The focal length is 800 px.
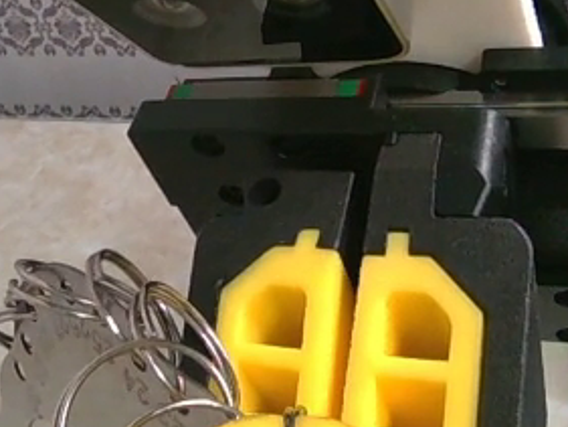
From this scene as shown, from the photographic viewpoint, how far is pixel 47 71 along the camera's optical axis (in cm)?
88.8

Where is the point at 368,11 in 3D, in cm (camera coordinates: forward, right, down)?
(10.5, 1.1, -2.7)

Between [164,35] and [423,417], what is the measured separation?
0.068m

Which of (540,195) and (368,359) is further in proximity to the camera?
(540,195)

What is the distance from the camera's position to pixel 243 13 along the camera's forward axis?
106mm

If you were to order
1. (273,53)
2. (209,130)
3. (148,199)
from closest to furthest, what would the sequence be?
1. (273,53)
2. (209,130)
3. (148,199)

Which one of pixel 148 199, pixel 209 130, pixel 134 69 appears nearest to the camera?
pixel 209 130

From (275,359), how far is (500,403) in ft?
0.113

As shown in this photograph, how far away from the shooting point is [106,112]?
90.7 centimetres

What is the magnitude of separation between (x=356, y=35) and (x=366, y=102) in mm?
26

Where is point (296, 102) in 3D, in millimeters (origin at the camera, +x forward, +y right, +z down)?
(142, 2, -20)

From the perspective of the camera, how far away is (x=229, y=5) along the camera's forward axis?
0.104 m

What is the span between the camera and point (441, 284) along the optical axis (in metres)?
0.119

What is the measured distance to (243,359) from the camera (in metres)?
0.127

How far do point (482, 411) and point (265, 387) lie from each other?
3.4cm

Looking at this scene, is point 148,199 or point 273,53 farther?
point 148,199

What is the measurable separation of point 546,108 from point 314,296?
51 millimetres

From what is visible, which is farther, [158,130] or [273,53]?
[158,130]

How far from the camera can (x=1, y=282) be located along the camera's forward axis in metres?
0.653

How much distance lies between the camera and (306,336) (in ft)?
0.411

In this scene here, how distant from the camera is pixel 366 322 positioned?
4.78 inches

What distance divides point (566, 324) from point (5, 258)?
588 mm

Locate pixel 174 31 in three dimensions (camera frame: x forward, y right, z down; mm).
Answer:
(113, -16, -26)
